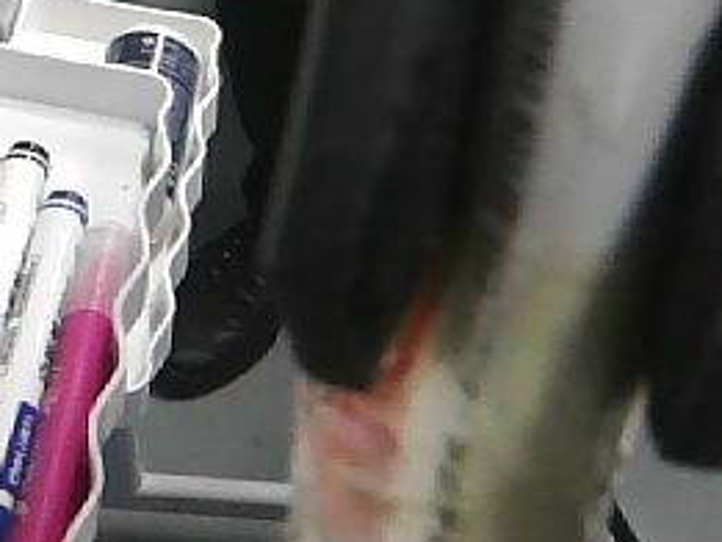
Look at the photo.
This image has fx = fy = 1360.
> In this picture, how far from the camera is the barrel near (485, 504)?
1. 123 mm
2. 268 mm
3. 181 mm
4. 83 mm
4. 83 mm
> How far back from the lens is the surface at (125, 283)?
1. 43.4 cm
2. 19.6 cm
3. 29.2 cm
1. 43.4 cm
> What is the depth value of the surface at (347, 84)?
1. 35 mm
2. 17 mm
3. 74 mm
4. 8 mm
3. 74 mm
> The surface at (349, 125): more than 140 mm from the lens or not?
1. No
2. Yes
1. No
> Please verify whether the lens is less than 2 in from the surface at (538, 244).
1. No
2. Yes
1. No
